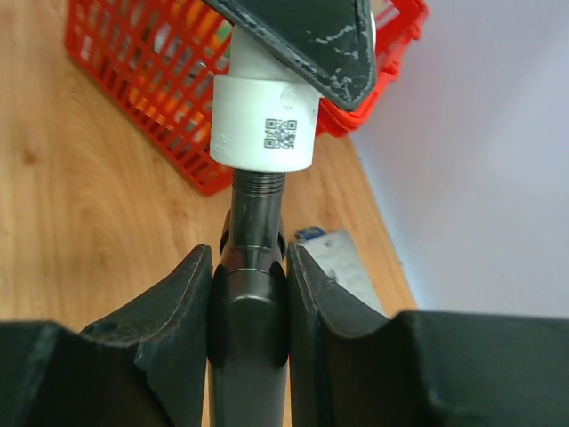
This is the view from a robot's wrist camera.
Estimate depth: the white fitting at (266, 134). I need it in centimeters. 11.8
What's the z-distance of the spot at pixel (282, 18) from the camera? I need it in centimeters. 10.4
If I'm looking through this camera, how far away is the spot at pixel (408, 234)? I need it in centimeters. 74.3
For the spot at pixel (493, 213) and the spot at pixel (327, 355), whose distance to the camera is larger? spot at pixel (493, 213)
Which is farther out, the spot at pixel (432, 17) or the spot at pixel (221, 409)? spot at pixel (432, 17)
